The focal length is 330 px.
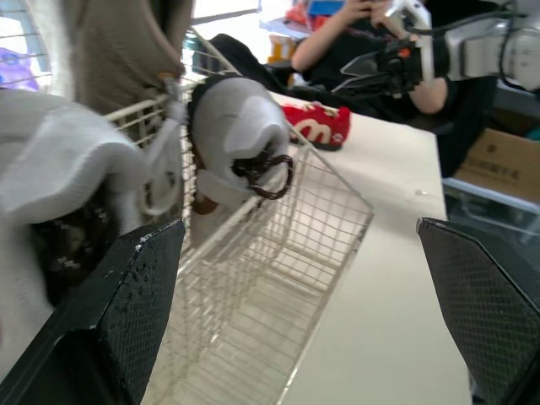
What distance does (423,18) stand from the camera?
0.408m

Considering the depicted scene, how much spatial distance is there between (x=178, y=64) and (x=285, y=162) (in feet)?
0.276

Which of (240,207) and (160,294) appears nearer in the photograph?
(160,294)

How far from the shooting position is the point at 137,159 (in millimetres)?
107

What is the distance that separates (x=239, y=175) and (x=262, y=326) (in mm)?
154

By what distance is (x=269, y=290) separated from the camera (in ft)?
1.066

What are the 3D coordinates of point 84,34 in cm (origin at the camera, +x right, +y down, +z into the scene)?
(-9.7, -8.6, 17.0)

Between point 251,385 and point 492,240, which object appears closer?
point 492,240

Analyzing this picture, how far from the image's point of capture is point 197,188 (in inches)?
8.97

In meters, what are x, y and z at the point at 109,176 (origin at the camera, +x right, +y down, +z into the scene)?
(-0.052, -0.008, 0.106)

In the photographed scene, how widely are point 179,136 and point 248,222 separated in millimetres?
76

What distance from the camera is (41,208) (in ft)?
0.288

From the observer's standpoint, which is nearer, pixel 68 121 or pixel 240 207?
pixel 68 121

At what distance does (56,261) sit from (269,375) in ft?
0.685

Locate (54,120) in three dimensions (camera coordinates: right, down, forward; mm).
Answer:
(-64, -24, 97)

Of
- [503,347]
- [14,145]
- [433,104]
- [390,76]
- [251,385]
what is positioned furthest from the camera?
[433,104]

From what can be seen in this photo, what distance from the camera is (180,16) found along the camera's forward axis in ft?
0.635

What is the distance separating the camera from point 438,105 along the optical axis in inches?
40.55

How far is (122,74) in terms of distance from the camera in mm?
180

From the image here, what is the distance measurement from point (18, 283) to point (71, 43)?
13.9 centimetres

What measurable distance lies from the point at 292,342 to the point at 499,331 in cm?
24.1

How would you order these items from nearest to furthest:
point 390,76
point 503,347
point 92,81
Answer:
point 503,347, point 92,81, point 390,76

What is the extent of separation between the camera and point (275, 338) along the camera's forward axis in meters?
0.286
